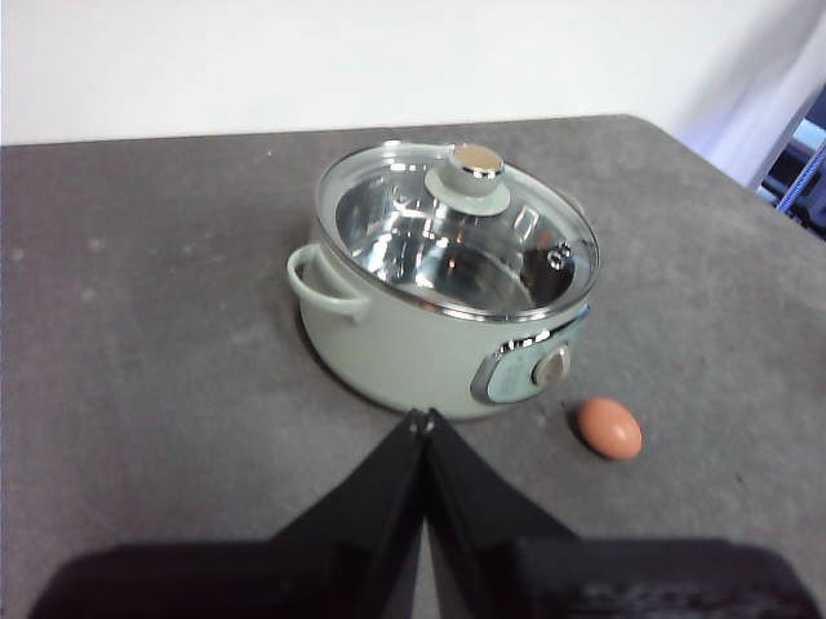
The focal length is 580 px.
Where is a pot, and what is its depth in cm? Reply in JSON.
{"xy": [427, 342], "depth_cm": 41.3}
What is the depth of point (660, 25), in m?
1.01
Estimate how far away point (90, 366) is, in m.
0.47
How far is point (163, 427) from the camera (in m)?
0.44
